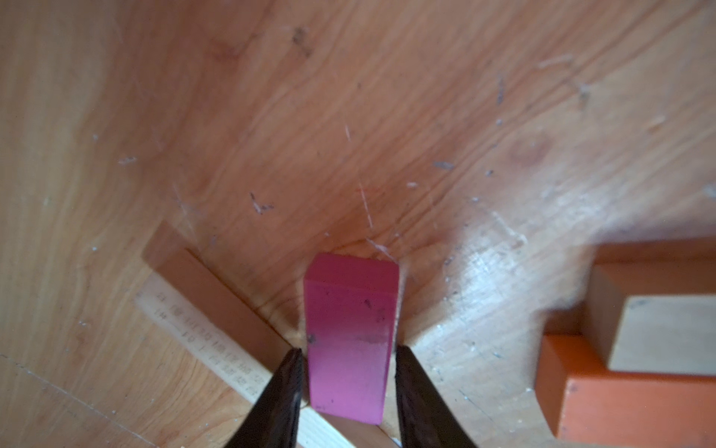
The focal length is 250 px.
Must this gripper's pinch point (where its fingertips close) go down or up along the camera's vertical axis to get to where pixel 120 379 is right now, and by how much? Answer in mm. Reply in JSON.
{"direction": "down", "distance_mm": 42}

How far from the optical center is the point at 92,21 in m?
0.072

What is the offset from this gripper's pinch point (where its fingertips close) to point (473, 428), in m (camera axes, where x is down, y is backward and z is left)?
(0.035, -0.014, -0.053)

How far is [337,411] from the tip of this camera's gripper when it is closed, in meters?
0.019

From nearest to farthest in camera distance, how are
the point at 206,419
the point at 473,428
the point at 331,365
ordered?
the point at 331,365 < the point at 473,428 < the point at 206,419

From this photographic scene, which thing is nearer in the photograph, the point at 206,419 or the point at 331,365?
the point at 331,365

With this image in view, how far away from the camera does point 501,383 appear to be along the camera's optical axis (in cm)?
9.6

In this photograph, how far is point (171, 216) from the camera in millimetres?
95

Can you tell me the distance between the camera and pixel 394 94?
65 mm

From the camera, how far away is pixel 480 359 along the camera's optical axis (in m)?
0.093

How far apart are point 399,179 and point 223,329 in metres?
0.081

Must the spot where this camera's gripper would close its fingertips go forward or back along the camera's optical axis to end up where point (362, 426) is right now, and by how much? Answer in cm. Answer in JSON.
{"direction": "forward", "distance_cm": 1.9}

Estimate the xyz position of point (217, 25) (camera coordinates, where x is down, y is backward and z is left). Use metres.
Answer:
(-0.048, -0.066, 0.035)

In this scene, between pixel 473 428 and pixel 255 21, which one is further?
pixel 473 428

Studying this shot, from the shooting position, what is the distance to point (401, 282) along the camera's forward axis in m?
0.087

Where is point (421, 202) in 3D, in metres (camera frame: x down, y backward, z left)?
(-0.005, -0.074, -0.021)

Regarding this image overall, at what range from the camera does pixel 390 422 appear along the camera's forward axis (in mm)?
119

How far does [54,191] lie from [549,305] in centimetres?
18.9

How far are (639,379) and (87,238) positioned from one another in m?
0.201

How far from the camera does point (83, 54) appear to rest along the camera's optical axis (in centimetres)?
7.6

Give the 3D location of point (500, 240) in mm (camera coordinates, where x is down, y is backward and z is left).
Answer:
(6, -74, -44)

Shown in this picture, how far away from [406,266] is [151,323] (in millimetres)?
129

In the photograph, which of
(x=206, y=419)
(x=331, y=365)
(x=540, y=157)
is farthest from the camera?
(x=206, y=419)

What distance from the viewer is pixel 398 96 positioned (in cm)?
6.5

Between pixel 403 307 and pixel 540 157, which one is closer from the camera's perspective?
pixel 540 157

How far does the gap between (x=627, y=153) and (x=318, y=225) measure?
0.271ft
